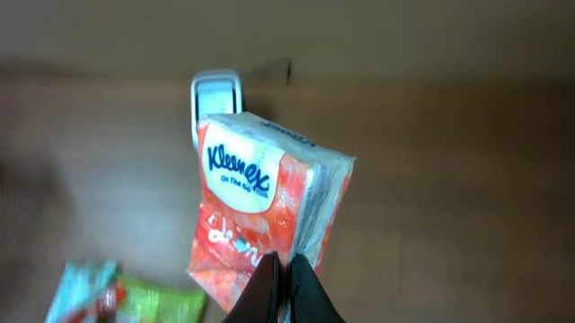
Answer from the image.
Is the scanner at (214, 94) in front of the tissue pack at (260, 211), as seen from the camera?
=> No.
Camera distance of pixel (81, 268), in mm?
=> 498
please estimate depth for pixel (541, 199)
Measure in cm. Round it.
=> 48
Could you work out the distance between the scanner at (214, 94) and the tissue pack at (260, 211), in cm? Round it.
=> 44
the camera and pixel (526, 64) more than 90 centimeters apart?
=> No.
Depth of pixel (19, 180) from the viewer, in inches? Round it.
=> 23
